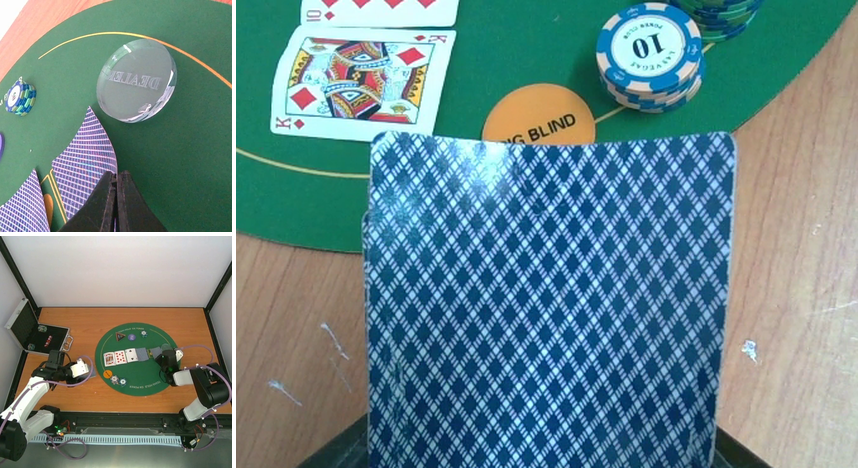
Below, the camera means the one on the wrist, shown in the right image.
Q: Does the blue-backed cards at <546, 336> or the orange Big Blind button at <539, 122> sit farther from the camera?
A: orange Big Blind button
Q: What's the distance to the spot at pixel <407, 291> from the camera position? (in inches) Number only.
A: 3.0
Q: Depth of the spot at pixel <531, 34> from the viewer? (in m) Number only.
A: 0.234
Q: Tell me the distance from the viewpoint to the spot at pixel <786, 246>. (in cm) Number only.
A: 19.3
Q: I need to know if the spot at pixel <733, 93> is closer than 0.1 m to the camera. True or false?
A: False.
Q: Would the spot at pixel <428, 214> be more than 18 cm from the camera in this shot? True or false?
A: False.
